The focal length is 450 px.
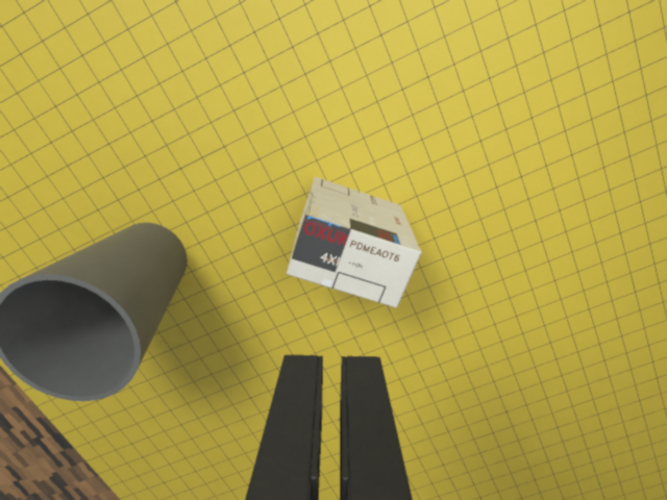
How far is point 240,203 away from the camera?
1.009 feet

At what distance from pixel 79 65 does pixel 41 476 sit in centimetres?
154.5

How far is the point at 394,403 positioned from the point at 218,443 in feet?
0.513

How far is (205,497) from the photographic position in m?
0.413

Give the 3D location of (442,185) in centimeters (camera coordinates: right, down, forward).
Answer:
(7.3, -4.3, 30.1)

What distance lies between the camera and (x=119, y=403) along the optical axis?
0.373 m

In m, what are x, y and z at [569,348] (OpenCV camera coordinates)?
(0.183, 0.076, 0.348)

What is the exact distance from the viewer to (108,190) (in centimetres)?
30.5

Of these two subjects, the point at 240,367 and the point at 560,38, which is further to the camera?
the point at 240,367

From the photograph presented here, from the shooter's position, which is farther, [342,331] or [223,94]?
[342,331]

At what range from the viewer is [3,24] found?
0.268 meters

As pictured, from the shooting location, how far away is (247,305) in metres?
0.337

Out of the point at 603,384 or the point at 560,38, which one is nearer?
the point at 560,38

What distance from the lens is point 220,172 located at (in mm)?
300

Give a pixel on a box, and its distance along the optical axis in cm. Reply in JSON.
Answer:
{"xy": [354, 244], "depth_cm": 22.6}

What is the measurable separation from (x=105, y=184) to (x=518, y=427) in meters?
0.373

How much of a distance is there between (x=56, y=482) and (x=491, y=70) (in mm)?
1672

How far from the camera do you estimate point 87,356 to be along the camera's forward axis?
0.259 m

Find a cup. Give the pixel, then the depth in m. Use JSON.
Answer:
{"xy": [83, 327], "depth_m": 0.273}
